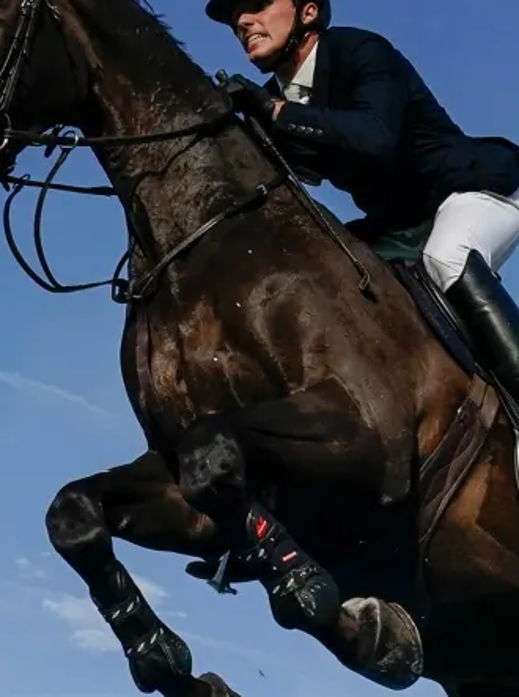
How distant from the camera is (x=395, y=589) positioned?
192 inches

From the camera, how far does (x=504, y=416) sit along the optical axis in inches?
196

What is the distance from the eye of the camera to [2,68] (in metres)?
4.76

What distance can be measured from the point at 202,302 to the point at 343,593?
41.7 inches

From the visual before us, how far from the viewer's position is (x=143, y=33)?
201 inches

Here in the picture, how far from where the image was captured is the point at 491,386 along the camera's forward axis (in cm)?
501

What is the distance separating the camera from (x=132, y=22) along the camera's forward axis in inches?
201

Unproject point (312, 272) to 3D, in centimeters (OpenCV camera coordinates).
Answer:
(16, -23, 473)

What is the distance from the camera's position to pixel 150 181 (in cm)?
492

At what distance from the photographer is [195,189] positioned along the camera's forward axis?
4882 millimetres

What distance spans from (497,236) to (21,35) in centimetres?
170

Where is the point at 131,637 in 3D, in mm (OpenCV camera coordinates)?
(-384, 868, 4552)

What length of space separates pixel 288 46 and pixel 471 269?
0.99 meters

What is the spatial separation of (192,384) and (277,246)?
52cm

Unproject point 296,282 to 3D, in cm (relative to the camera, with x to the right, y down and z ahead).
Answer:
(11, -20, 468)

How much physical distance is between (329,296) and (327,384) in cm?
31

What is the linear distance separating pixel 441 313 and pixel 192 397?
3.06 ft

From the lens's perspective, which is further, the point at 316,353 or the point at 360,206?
the point at 360,206

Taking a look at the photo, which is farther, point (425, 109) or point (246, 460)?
point (425, 109)

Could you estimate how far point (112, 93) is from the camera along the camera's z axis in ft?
16.4
